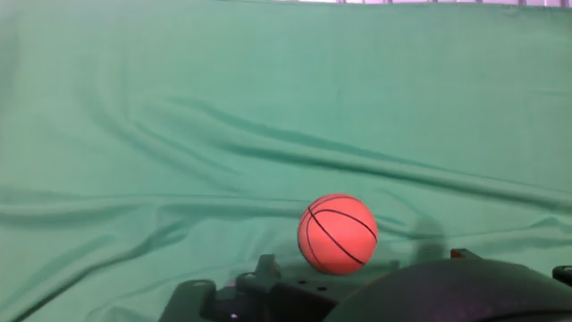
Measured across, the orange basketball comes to 59 millimetres.
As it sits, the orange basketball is 51 millimetres tall.
